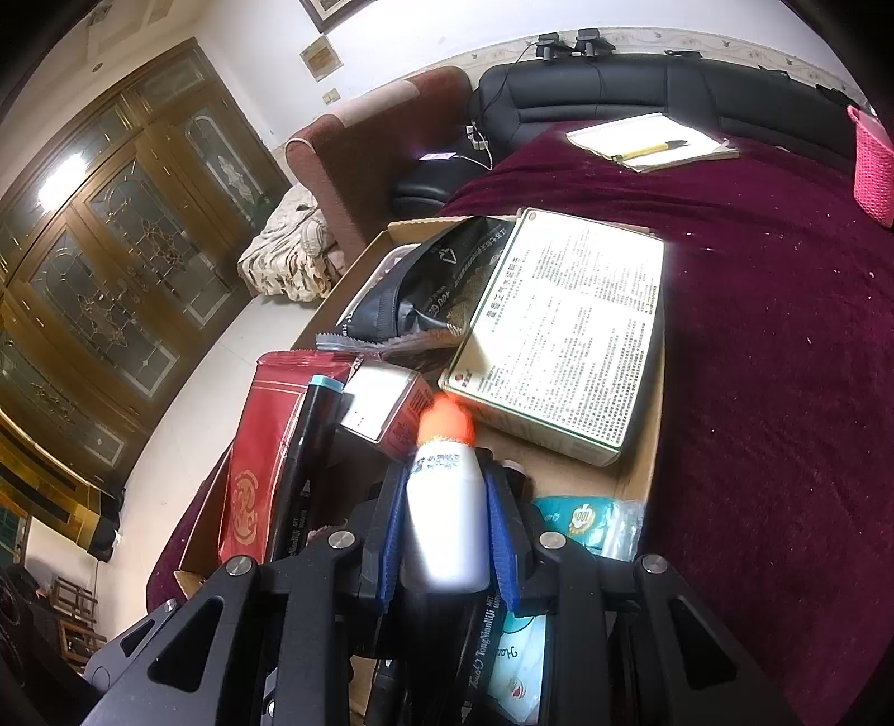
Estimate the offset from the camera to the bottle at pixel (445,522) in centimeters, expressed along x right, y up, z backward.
(0.1, -4.0, -9.5)
